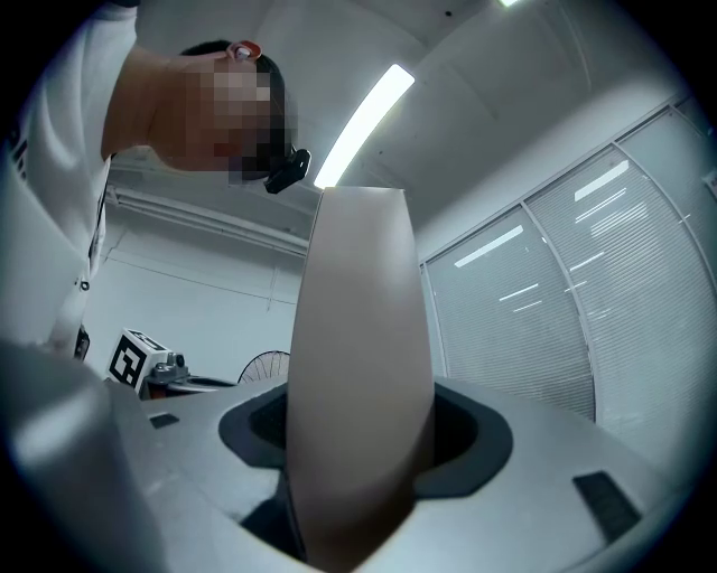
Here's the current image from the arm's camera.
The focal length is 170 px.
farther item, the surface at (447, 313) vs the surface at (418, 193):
surface at (418, 193)
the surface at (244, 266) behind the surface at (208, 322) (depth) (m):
0.49
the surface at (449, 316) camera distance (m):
1.46
